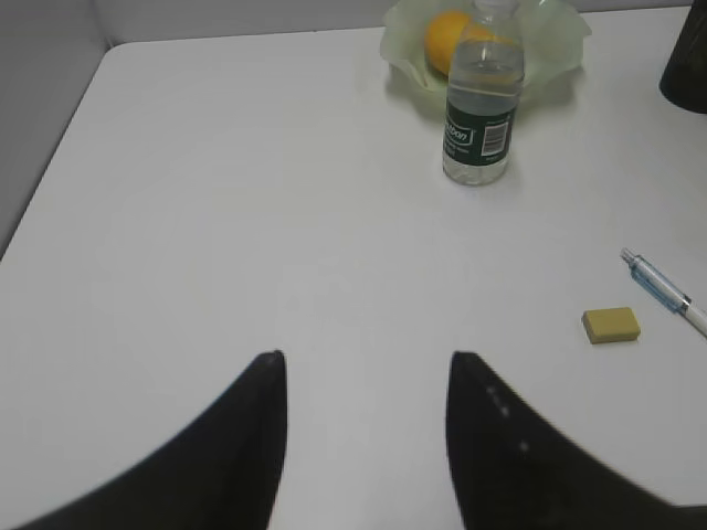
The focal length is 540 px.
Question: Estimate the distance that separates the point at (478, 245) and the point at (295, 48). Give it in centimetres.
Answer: Straight line: 36.3 cm.

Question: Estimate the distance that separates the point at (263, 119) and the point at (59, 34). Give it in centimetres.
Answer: Straight line: 22.9 cm.

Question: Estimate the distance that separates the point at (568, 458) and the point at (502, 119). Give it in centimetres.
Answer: Straight line: 39.2 cm.

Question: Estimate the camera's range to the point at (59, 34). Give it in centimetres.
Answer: The depth is 57.0 cm.

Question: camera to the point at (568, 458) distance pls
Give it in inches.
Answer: Maybe 3.1 in.

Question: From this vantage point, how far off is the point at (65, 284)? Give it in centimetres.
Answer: Looks like 44.1 cm.

